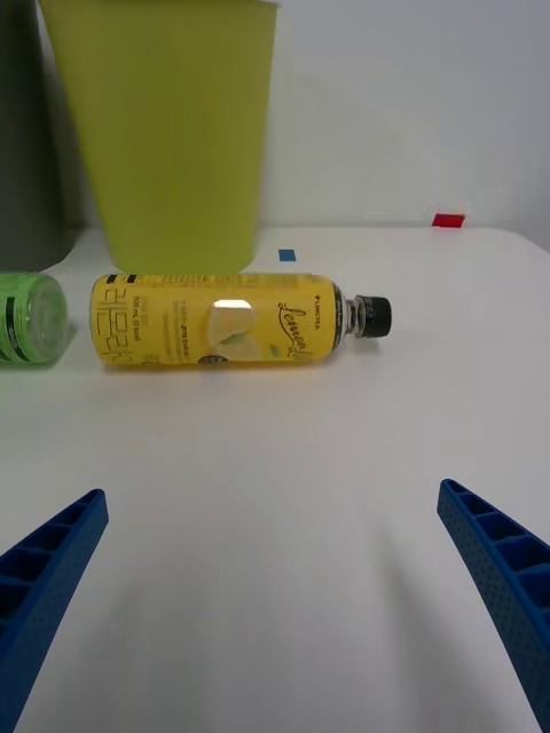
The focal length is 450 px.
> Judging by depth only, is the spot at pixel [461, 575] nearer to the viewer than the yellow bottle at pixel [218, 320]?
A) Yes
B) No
A)
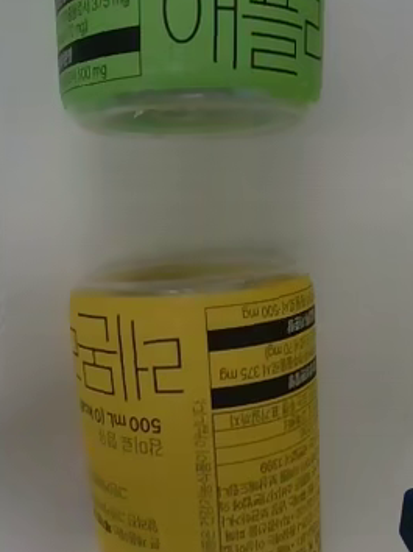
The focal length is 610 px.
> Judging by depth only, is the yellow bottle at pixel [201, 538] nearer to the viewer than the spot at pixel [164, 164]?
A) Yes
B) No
A)
